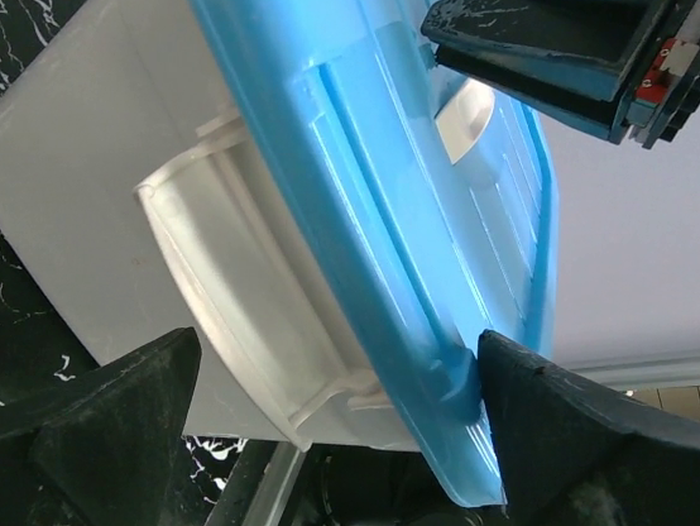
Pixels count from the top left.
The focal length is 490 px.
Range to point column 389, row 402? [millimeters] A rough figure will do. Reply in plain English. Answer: I'd say 143 millimeters.
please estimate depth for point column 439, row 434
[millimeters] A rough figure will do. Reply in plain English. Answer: I'd estimate 138 millimeters.
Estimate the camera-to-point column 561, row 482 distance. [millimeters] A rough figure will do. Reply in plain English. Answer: Roughly 90 millimeters from the viewpoint.
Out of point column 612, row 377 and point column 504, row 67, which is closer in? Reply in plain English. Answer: Point column 504, row 67 is in front.
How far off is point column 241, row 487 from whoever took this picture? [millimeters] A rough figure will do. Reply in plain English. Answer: I'd estimate 304 millimeters.
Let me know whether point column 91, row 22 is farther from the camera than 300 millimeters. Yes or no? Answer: No.
